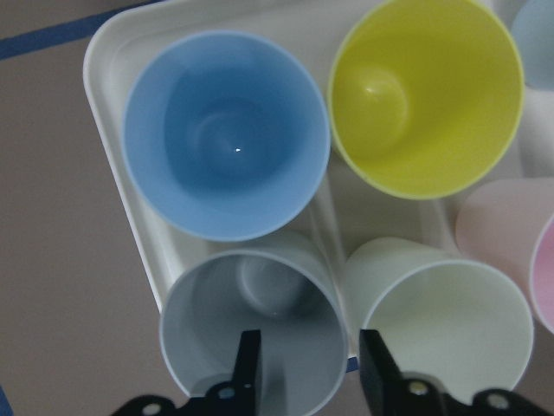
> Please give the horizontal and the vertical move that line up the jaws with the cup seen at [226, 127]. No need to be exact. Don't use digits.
Four centimetres to the left; ten centimetres up.
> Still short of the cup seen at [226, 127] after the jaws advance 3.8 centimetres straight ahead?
Yes.
